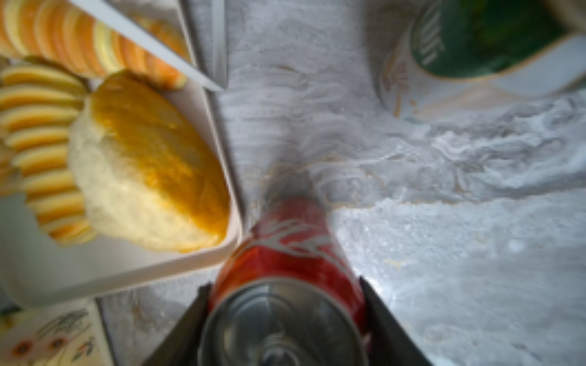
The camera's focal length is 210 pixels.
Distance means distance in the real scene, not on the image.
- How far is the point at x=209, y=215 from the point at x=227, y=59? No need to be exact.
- 0.13 m
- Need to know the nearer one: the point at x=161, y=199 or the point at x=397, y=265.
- the point at x=161, y=199
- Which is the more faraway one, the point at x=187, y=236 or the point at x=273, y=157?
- the point at x=273, y=157
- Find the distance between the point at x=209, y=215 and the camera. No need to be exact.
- 0.16 m
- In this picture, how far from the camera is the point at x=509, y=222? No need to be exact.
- 0.16 m
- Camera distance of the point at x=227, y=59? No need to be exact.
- 0.18 m
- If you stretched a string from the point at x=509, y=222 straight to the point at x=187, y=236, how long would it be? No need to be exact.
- 0.25 m
